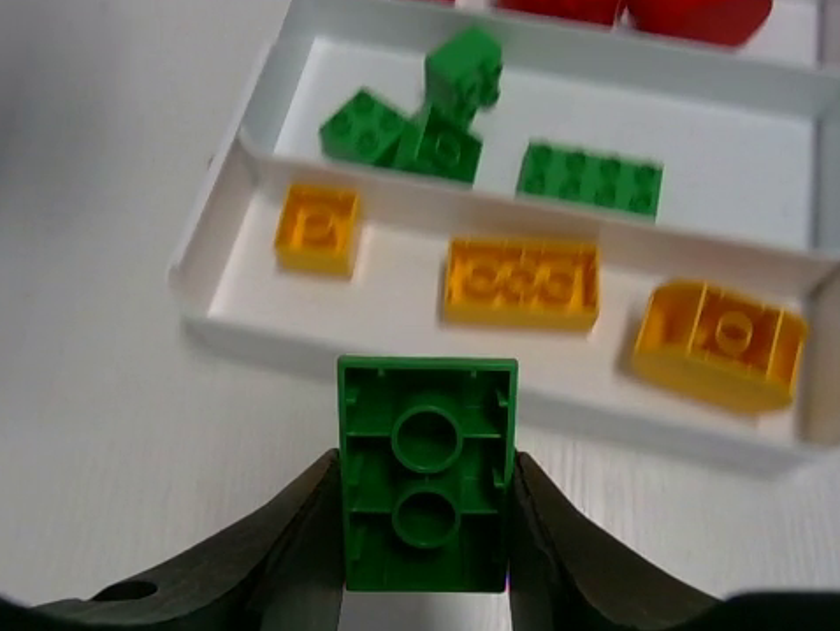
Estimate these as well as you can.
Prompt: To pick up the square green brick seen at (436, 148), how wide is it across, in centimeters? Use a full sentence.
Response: A gripper closing on the square green brick seen at (436, 148) needs an opening of about 3.5 cm.

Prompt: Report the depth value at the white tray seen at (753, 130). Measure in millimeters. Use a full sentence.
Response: In this image, the depth of the white tray seen at (753, 130) is roughly 336 mm.

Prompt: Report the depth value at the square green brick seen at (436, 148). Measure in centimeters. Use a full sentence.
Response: Looking through the camera, the square green brick seen at (436, 148) is about 29.5 cm away.

